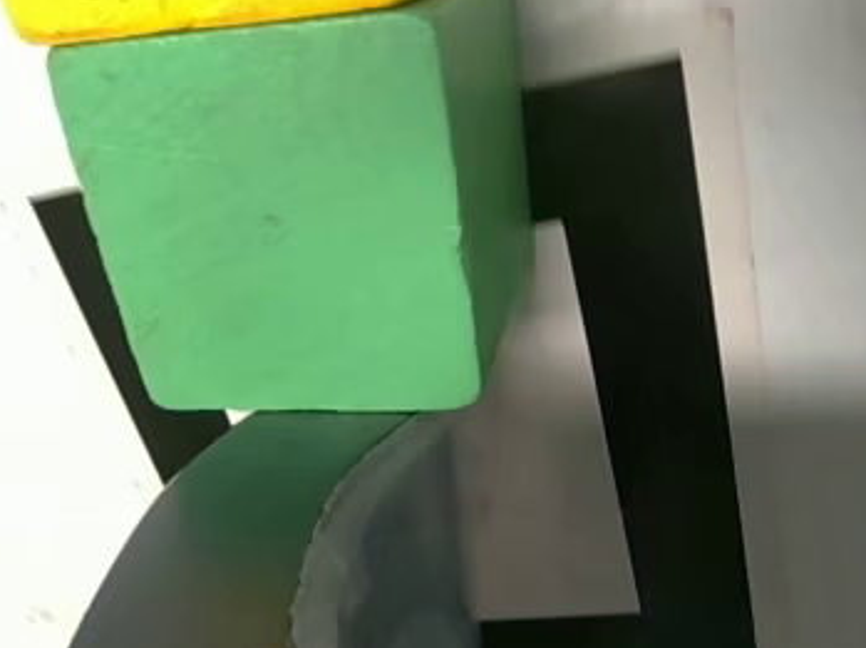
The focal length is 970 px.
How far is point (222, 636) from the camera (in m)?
0.079
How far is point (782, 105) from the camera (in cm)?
11.8
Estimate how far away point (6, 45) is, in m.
0.135
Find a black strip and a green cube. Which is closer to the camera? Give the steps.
Black strip: pixel (172, 433), depth ≈ 16.7 cm
Green cube: pixel (303, 189), depth ≈ 9.4 cm
Comparison: 9.4 < 16.7
Closer: green cube
